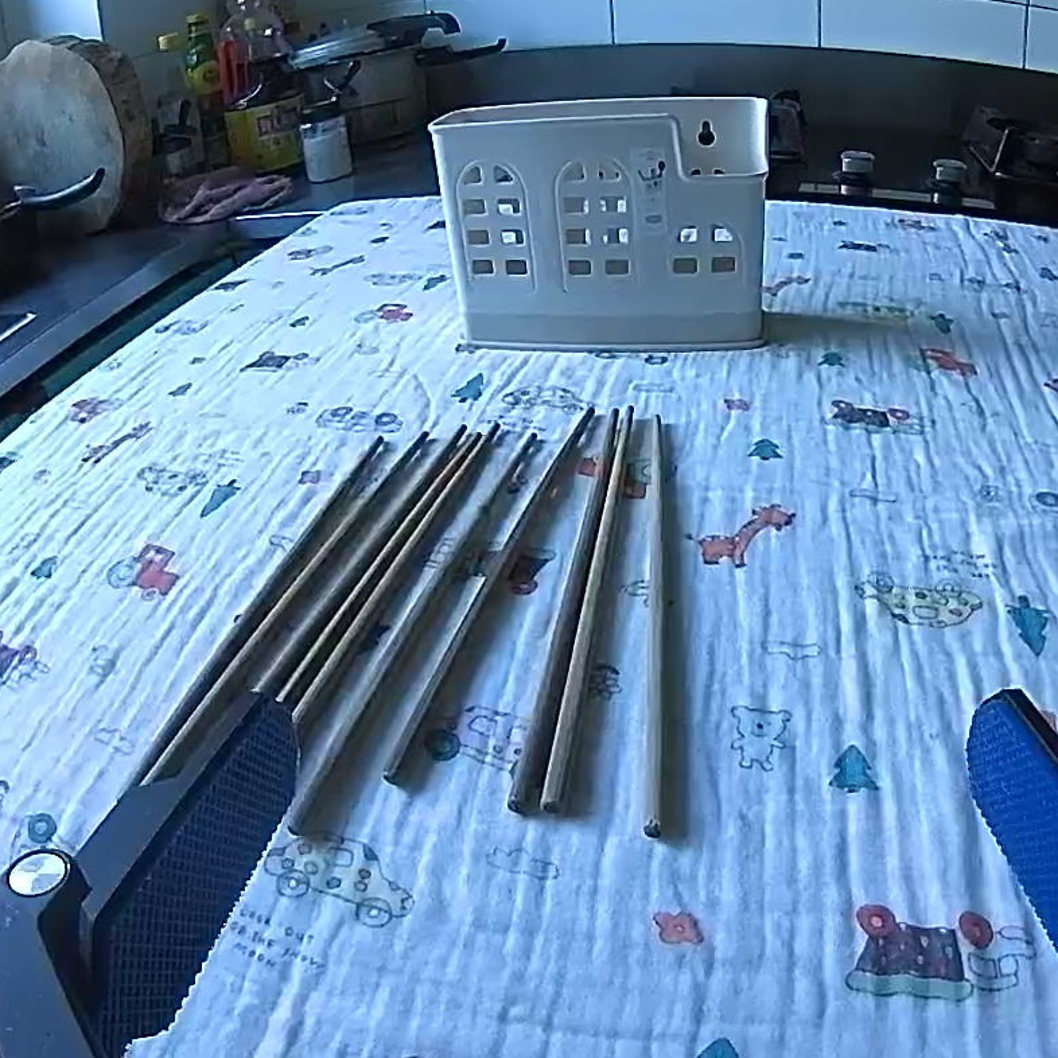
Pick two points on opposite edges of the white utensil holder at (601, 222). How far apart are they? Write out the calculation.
True size ≈ 18.7 cm
Edge pixels: (447, 227), (762, 223)
Apparent size = √((762 - 447)² + (227 - 223)²) = 315 px
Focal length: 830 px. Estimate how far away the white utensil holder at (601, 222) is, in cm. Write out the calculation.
Distance from the camera = focal length × true size / apparent size = 830 × 18.7 / 315 = 49.3 cm
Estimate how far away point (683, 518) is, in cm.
35.8
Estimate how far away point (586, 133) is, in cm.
42.9
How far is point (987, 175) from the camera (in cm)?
93.5
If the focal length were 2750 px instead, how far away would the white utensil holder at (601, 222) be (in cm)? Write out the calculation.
Distance from the camera = focal length × true size / apparent size = 2750 × 18.7 / 315 = 163.3 cm
